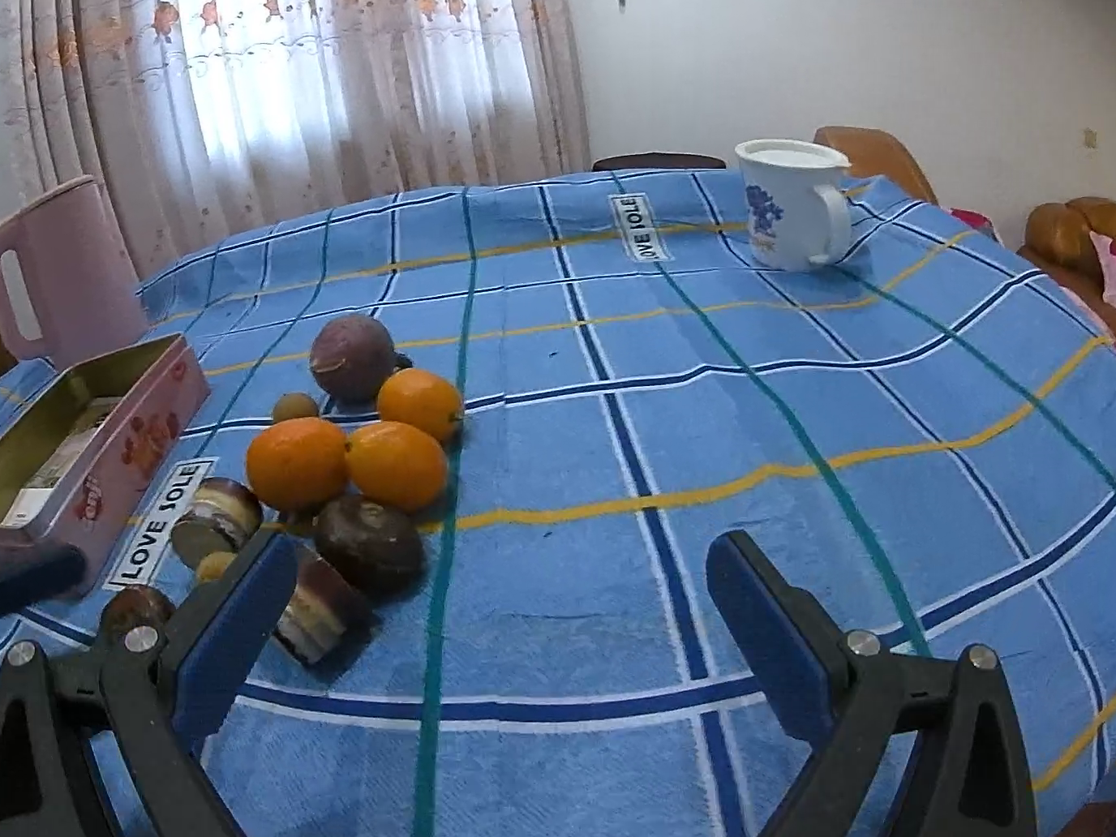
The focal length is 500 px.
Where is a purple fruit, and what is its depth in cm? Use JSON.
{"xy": [352, 356], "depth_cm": 25.2}
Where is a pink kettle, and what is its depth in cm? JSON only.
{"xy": [77, 268], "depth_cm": 39.2}
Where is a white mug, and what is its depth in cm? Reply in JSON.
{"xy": [798, 210], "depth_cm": 31.8}
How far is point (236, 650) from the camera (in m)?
0.075
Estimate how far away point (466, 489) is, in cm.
20.2
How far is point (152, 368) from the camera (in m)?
0.259
